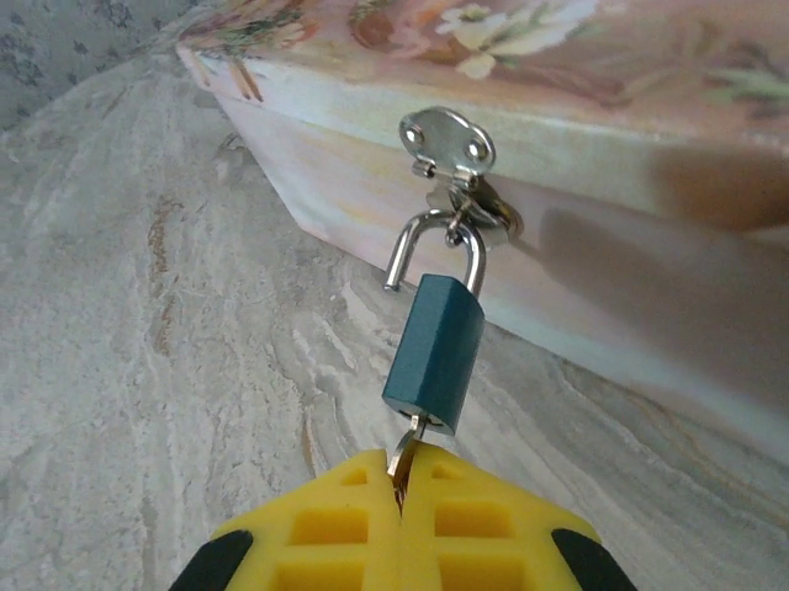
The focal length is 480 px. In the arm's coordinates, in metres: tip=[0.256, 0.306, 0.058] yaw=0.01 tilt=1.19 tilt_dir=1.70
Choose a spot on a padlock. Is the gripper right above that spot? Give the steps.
Padlock: at (428, 378)
Spot straight below the gripper: (448, 535)
Offset right in the picture ≈ 0.011 m (measured parallel to the ground, though from here the point appears left of the landing spot)
Offset up in the picture ≈ 0.008 m
Picture right, in the arm's axes = (cos(yaw), sin(yaw)) = (cos(0.01), sin(0.01)) = (1.000, 0.010)
Picture up, in the arm's axes = (-sin(yaw), cos(yaw)) = (-0.010, 1.000)
Move = offset right * picture right + offset up * picture up = 0.011 * (1.000, 0.010) + 0.008 * (-0.010, 1.000) = (0.011, 0.008) m
Target = tip + move = (0.256, 0.306) + (0.011, 0.008) = (0.267, 0.314) m
Length of the move = sqrt(0.011^2 + 0.008^2) = 0.014 m
Lined up (within 0.02 m)? 0.014 < 0.02, so yes
